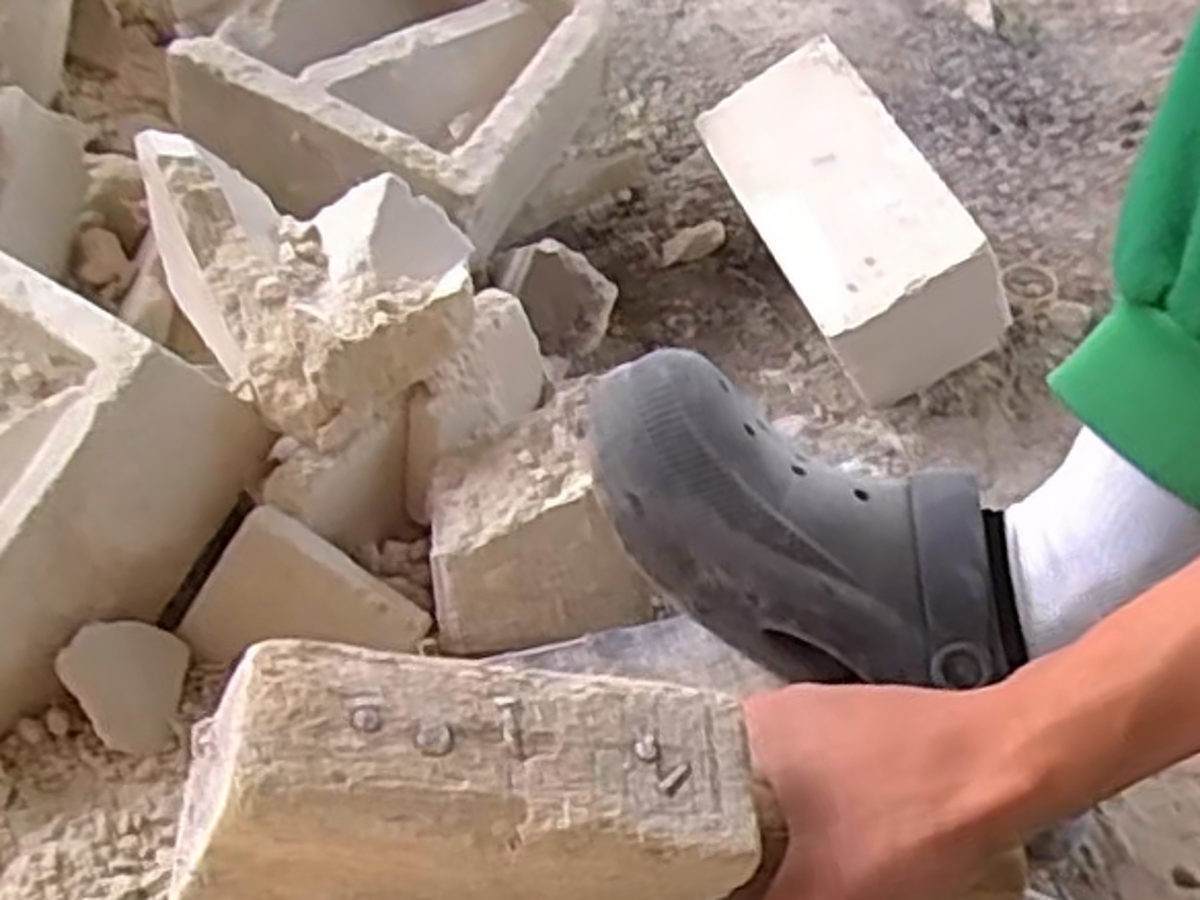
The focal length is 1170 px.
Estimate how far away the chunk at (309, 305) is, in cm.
59.0
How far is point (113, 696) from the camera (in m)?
0.532
